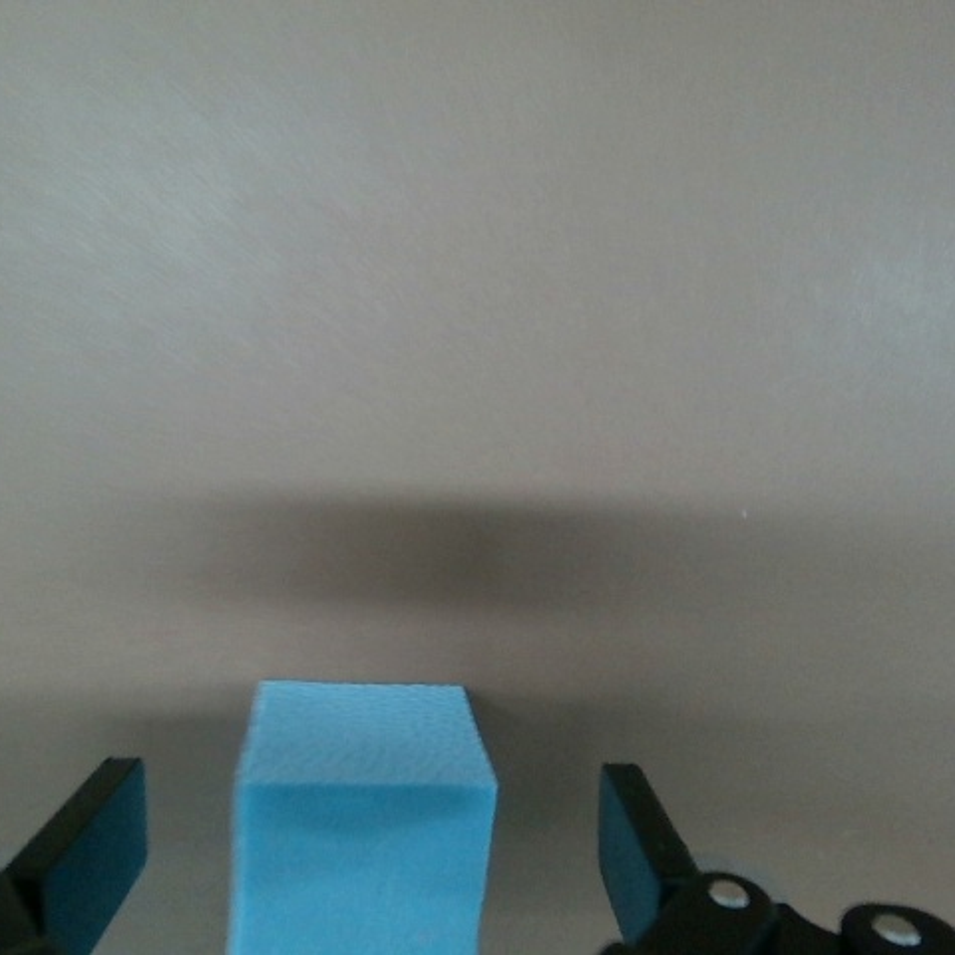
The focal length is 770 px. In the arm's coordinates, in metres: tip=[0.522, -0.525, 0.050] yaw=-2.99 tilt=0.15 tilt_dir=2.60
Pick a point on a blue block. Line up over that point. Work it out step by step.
Blue block: at (363, 816)
Spot straight below the gripper: (375, 777)
Gap right in the image ≈ -0.004 m
Gap up in the image ≈ -0.004 m
Image right, in the arm's axes = (cos(yaw), sin(yaw)) = (cos(-2.99), sin(-2.99)) = (-0.989, -0.151)
Image up, in the arm's axes = (-sin(yaw), cos(yaw)) = (0.151, -0.989)
Move = gap right × image right + gap up × image up = -0.004 × (-0.989, -0.151) + (-0.004) × (0.151, -0.989) = (0.003, 0.005) m
Target = tip + move = (0.522, -0.525) + (0.003, 0.005) = (0.525, -0.520) m
Length of the move = √(0.003² + 0.005²) = 0.006 m
Lined up before moving (within 0.02 m)? 0.006 < 0.02, so yes
